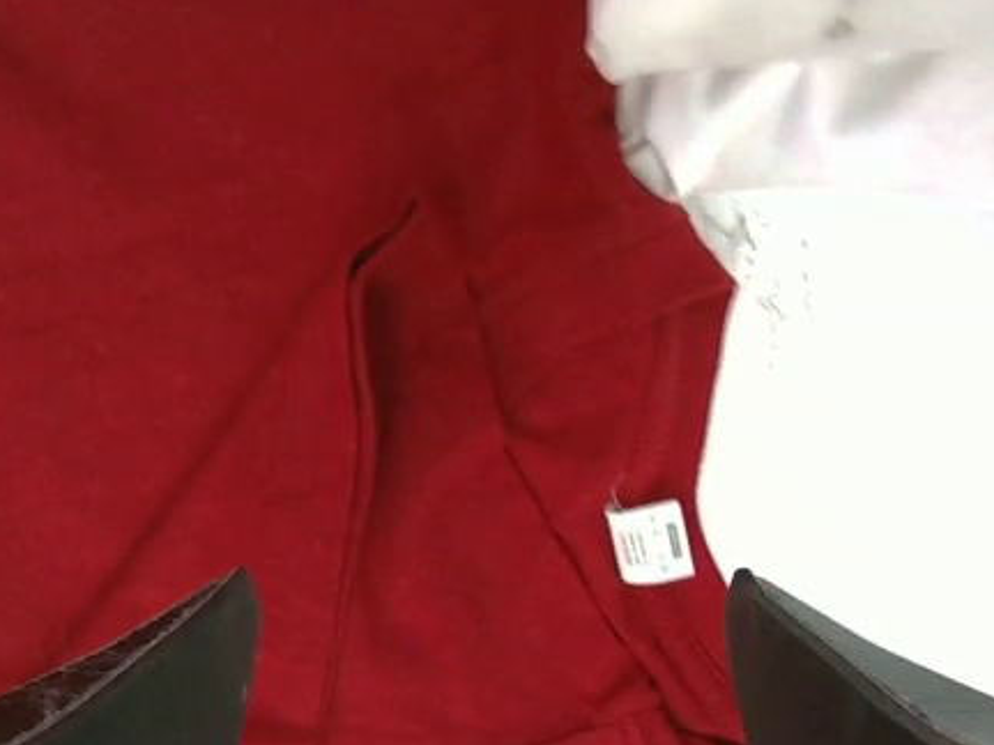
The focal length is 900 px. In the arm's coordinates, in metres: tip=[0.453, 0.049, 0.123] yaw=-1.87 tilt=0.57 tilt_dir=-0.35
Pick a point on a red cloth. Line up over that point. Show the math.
Red cloth: pixel (67, 267)
Where the gripper would land: (476, 438)
Gap right in the image ≈ -0.105 m
Gap up in the image ≈ 0.047 m
Image right, in the arm's axes = (cos(yaw), sin(yaw)) = (cos(-1.87), sin(-1.87)) = (-0.295, -0.956)
Image up, in the arm's axes = (-sin(yaw), cos(yaw)) = (0.956, -0.295)
Move = gap right * image right + gap up * image up = -0.105 * (-0.295, -0.956) + 0.047 * (0.956, -0.295) = (0.076, 0.087) m
New position = tip + move = (0.453, 0.049) + (0.076, 0.087) = (0.529, 0.136) m
Distance to move = sqrt(0.076^2 + 0.087^2) = 0.116 m
Lined up to begin with (within 0.02 m)? 0.116 >= 0.02, so no
